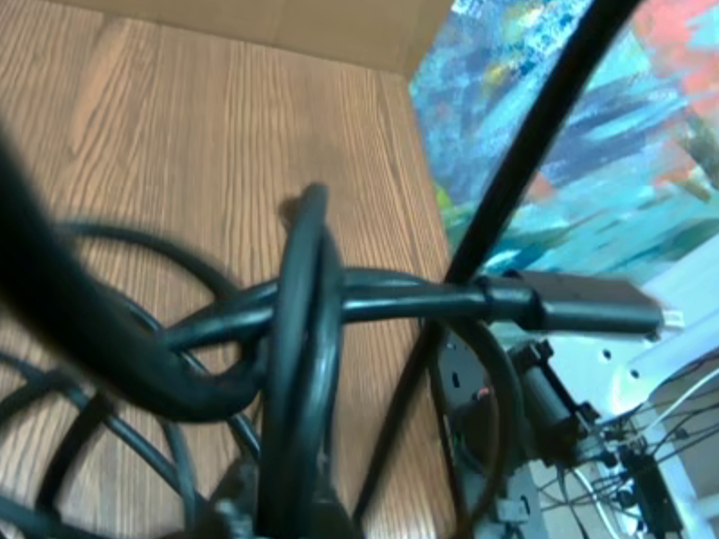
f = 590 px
Looking at this photo, what's the depth of the spot at pixel (x=130, y=67) in millimetres?
Answer: The spot at pixel (x=130, y=67) appears at a camera distance of 685mm.
Measure the spot at pixel (x=364, y=345) to the spot at pixel (x=130, y=67), straight line. (in millimetres)
Answer: distance from the spot at pixel (x=364, y=345) to the spot at pixel (x=130, y=67) is roughly 440mm
Estimate depth: the spot at pixel (x=449, y=150). (in millimetres)
Answer: The scene depth at the spot at pixel (x=449, y=150) is 1040mm.
